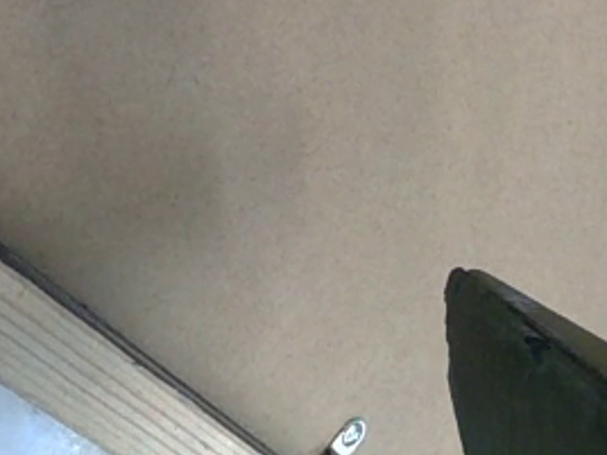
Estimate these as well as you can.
Under 10 centimetres from the camera, the surface at x=562, y=26? No.
Under 40 centimetres from the camera, the surface at x=232, y=311? Yes.
Under 22 centimetres from the camera, the surface at x=112, y=82? Yes.
Under 13 centimetres from the camera, the surface at x=146, y=261? No.
